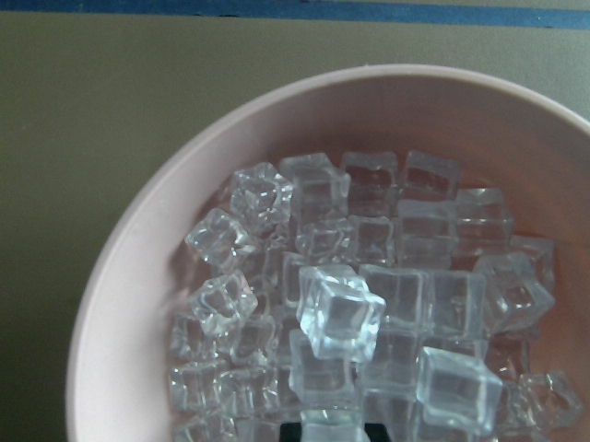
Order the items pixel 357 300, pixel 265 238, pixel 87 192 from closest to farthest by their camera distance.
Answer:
pixel 357 300 → pixel 265 238 → pixel 87 192

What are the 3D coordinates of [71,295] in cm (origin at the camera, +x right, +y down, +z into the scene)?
(-11.6, 3.9, 22.1)

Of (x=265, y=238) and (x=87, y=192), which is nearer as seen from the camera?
(x=265, y=238)

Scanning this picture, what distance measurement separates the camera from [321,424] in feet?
0.465

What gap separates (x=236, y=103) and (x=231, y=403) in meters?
0.145

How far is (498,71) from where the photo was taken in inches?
8.94

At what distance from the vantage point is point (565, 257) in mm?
172

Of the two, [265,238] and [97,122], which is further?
[97,122]

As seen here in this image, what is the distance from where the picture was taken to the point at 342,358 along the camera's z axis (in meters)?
0.161

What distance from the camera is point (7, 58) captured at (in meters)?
0.220

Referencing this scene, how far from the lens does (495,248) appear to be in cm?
17.3

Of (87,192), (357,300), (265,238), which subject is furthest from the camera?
(87,192)

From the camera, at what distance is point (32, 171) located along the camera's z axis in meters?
0.220

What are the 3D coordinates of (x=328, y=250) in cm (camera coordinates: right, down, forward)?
(1.3, 1.3, 17.2)

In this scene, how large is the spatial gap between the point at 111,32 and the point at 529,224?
22.1cm

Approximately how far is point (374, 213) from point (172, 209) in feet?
0.265

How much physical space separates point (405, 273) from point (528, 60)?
0.482ft

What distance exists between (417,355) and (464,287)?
33 millimetres

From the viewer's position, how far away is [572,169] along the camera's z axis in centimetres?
14.5

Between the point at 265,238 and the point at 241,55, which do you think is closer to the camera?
the point at 265,238

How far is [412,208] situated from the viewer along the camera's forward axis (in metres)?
0.176

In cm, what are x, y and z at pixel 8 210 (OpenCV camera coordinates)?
(-14.9, -0.5, 22.0)

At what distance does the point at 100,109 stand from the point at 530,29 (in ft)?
0.761
